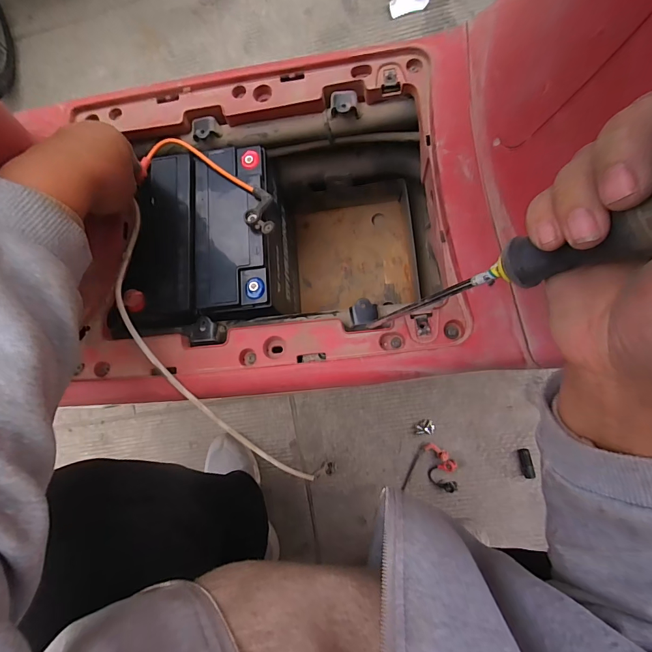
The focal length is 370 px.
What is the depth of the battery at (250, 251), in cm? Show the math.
Edges: (235, 147), (249, 316)
Physical size ≈ 20.5 cm
Size in the image = √((249 - 235)² + (316 - 147)²) = 170 px
Distance from the camera = focal length · physical size / size in the image = 370 · 20.5 / 170 = 44.6 cm
